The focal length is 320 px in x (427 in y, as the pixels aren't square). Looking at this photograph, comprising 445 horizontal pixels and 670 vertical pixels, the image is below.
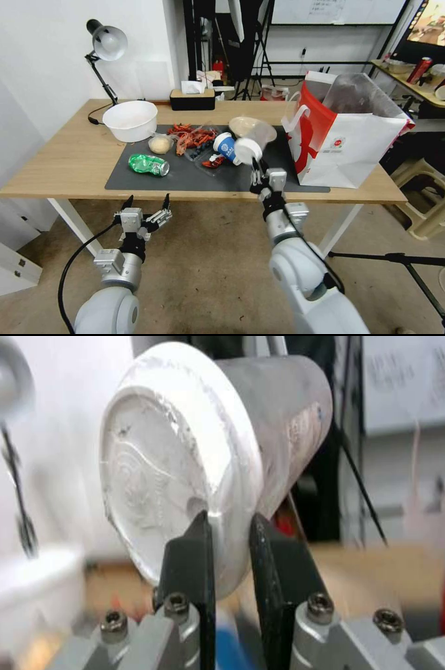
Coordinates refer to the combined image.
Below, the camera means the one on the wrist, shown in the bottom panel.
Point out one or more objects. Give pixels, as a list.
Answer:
- clear plastic cup (202, 462)

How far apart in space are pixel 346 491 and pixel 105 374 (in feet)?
6.791

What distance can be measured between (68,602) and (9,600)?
0.334 ft

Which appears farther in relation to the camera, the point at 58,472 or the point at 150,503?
the point at 58,472

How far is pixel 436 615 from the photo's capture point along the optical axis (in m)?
0.477

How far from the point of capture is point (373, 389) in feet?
7.349

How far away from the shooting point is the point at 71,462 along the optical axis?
871mm

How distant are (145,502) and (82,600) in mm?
553

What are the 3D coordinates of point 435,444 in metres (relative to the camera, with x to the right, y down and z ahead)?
(1.531, -0.316, 2.390)

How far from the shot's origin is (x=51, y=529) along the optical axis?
0.924m

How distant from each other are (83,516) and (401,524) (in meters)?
2.445

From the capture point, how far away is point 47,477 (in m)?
0.896

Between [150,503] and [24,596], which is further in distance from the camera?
[24,596]

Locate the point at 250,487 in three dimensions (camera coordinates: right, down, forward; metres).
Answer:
(0.011, -0.005, 0.134)

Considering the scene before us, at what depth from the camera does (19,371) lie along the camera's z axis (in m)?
0.578

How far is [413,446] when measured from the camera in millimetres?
2433

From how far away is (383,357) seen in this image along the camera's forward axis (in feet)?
7.185
